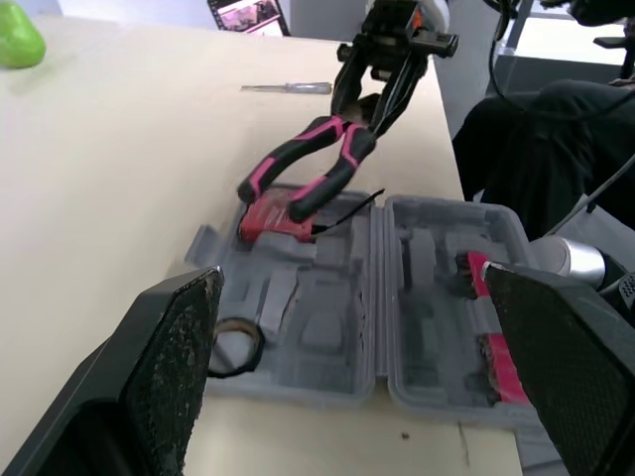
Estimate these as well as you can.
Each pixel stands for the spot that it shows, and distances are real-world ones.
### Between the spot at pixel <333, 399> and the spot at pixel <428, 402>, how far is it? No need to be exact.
0.05 meters.

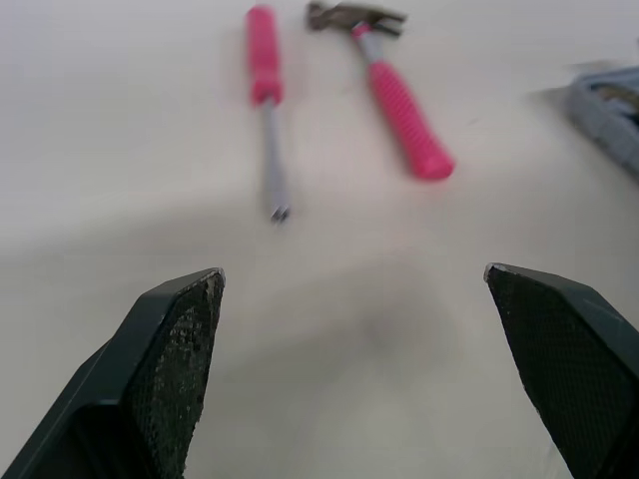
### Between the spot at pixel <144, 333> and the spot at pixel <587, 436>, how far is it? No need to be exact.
0.08 meters.

